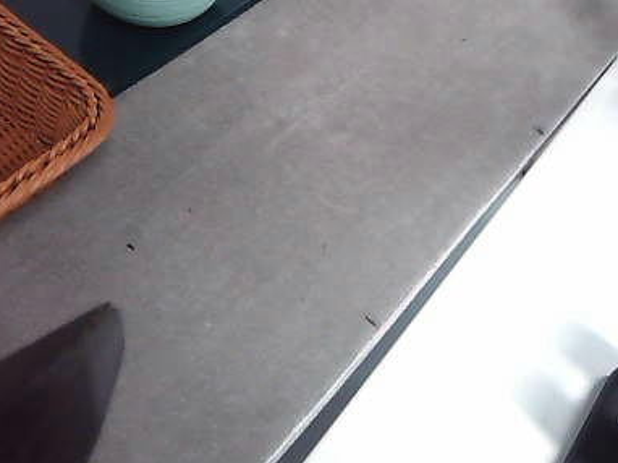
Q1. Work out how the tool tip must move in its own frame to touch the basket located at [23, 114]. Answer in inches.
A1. Move 9.6 inches left, 3.1 inches down and 13.9 inches forward.

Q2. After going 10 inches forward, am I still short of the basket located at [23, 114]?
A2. yes

